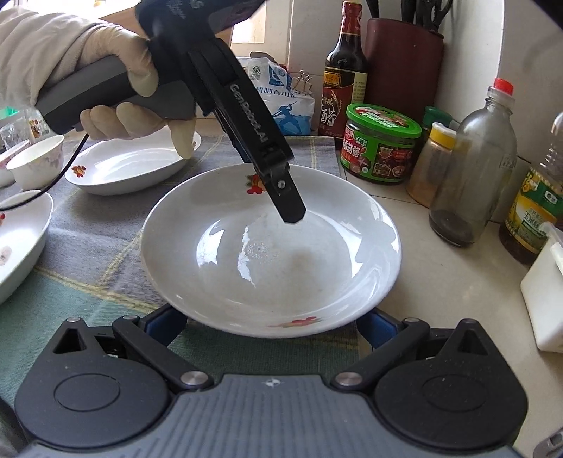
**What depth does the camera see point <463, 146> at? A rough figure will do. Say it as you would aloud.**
seven inches

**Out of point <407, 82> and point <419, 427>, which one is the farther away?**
point <407, 82>

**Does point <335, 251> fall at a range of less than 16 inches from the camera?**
yes

